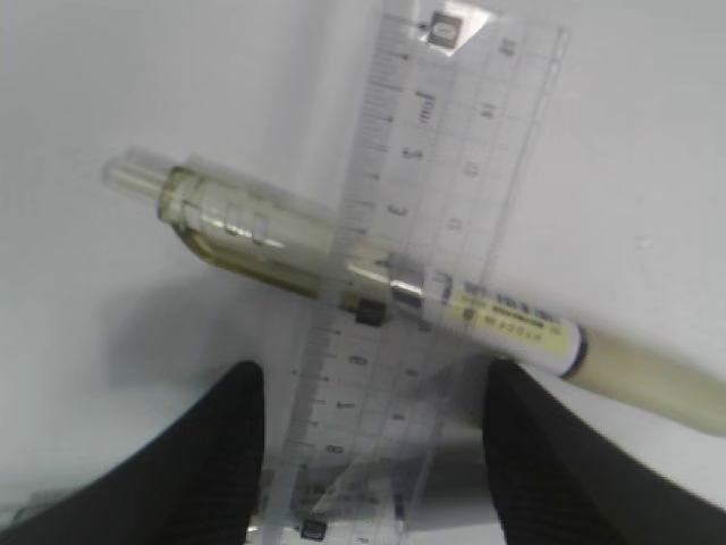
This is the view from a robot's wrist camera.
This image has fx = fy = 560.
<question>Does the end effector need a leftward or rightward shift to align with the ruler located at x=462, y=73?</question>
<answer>Right for the ruler located at x=462, y=73.</answer>
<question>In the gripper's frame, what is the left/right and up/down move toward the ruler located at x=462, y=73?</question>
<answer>Move the gripper 15 mm right and 67 mm up.</answer>
